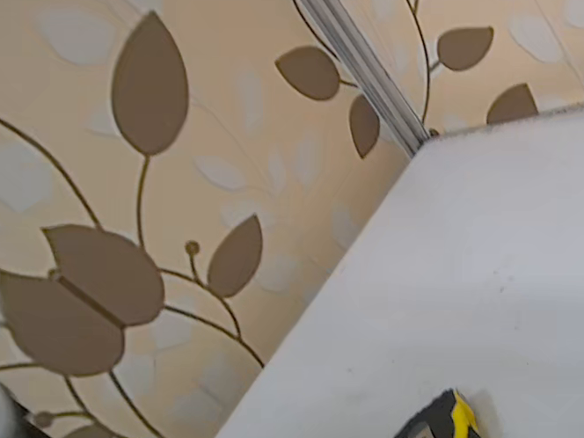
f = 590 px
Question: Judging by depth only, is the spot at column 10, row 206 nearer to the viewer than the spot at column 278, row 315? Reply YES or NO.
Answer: YES

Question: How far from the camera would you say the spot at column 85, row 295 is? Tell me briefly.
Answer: Estimated at 0.754 m.

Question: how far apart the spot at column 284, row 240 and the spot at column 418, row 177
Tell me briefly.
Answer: Close to 0.203 m.

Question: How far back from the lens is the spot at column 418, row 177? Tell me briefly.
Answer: About 0.849 m from the camera.

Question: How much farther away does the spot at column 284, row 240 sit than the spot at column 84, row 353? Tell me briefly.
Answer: Around 0.123 m deeper.

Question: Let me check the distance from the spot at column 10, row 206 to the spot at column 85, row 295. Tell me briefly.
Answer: The distance is about 0.105 m.

